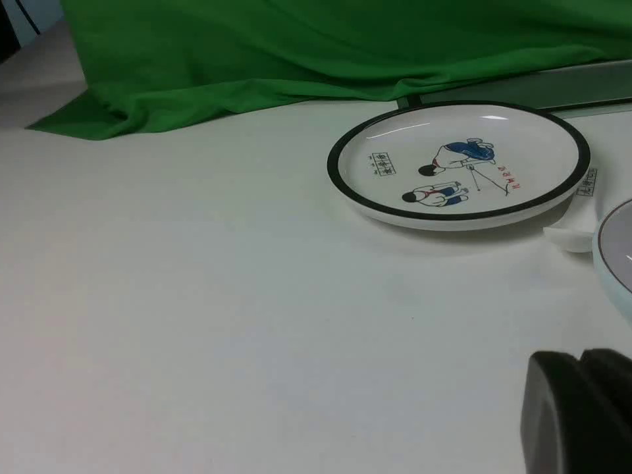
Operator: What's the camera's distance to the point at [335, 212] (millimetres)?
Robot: 441 mm, roughly.
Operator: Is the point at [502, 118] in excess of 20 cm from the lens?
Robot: Yes
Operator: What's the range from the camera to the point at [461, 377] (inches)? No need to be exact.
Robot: Somewhere near 12 in.
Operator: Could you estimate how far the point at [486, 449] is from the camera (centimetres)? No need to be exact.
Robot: About 26 cm.
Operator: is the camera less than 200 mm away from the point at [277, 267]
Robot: No
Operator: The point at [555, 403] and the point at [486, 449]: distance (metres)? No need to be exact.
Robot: Close to 0.18 m.
